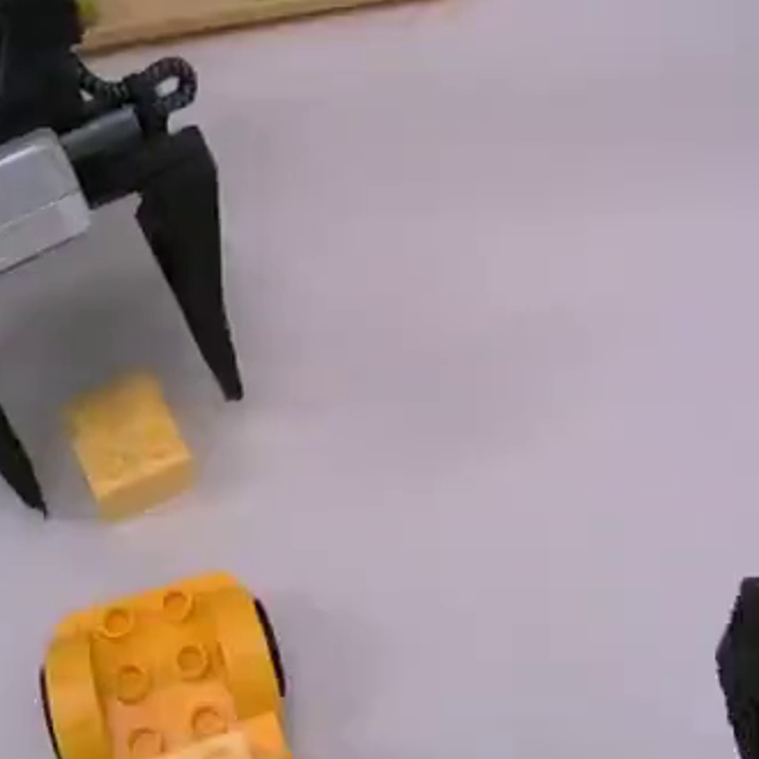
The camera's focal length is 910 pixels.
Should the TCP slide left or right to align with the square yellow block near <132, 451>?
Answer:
left
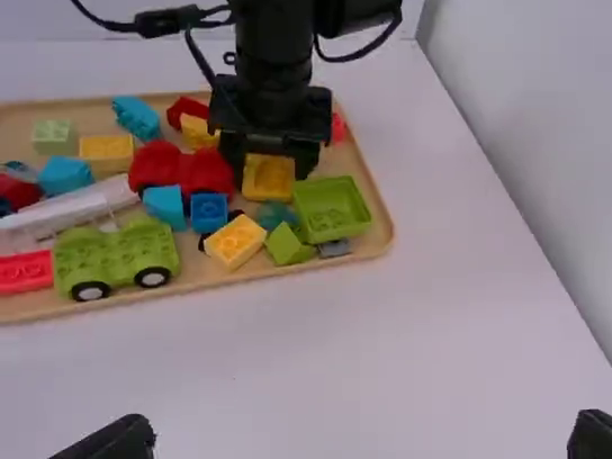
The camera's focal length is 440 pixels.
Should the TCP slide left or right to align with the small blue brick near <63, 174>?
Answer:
left
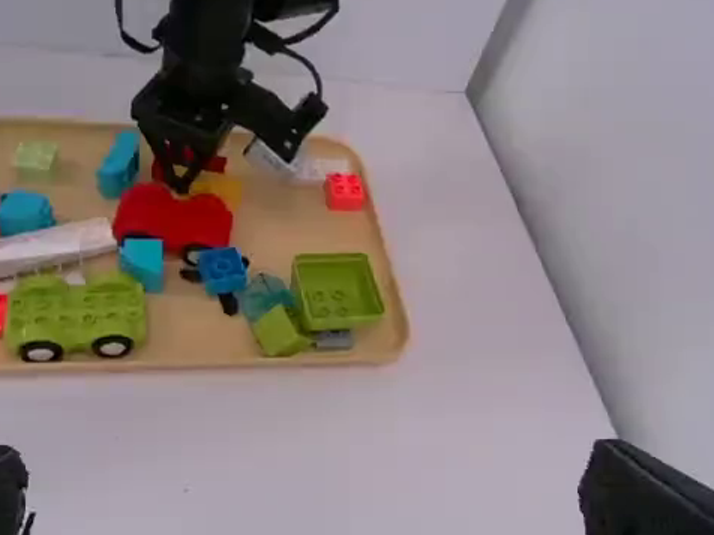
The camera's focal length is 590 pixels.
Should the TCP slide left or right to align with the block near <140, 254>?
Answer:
left
